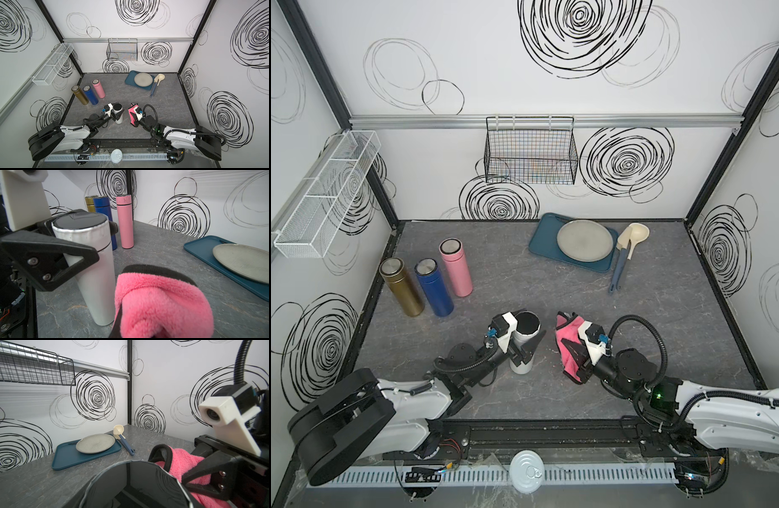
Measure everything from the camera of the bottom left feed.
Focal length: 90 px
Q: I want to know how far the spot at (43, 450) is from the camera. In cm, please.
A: Its depth is about 48.1 centimetres.
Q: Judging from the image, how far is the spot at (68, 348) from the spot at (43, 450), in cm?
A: Close to 50.1 centimetres.
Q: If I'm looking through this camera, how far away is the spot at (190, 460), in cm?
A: 13.6 centimetres from the camera.
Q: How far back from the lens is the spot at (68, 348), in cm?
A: Looks like 47.8 centimetres.
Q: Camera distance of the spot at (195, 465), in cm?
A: Its depth is about 13.6 centimetres.
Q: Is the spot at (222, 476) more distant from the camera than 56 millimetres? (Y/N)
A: Y
